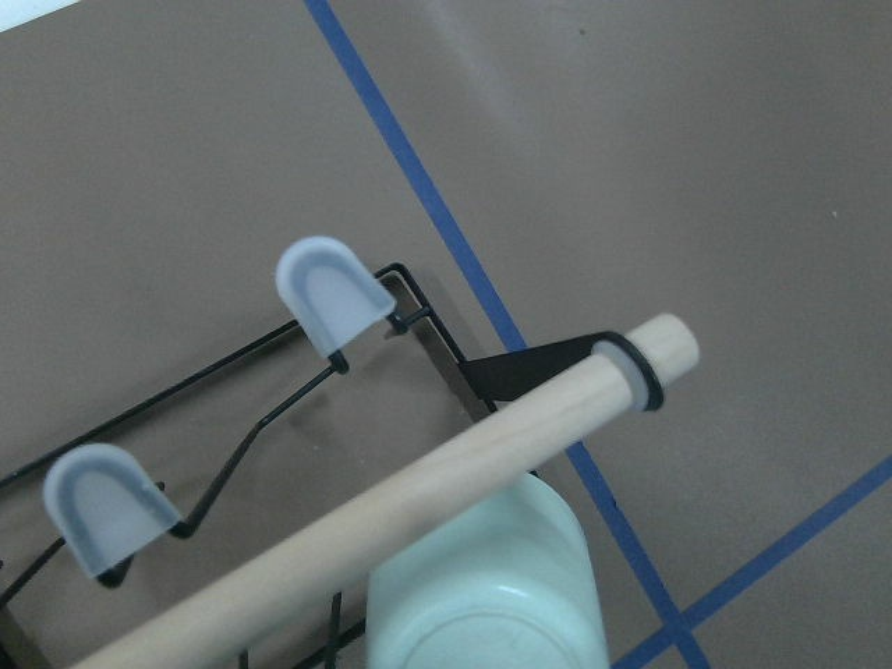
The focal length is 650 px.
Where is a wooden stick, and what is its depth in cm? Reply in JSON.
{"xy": [261, 595], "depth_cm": 11.8}
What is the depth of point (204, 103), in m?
0.30
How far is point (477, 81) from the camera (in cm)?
33.0
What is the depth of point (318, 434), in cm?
29.8
